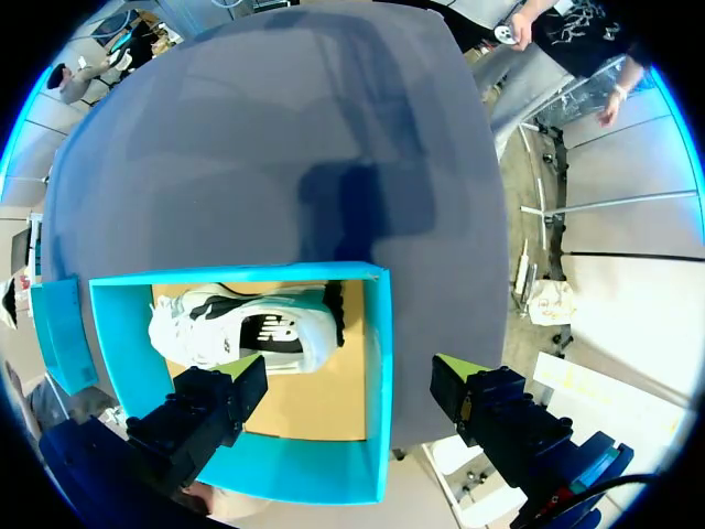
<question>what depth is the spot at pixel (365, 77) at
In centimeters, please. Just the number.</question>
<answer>28.8</answer>
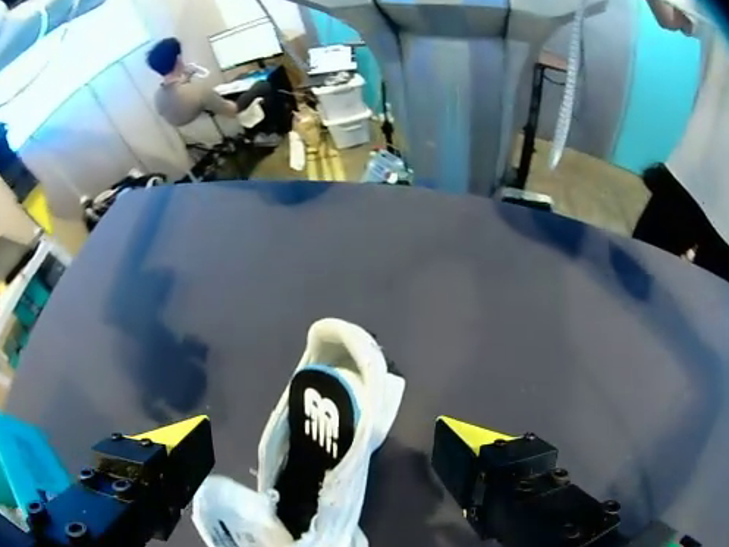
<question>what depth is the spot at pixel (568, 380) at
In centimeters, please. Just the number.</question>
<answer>27.4</answer>
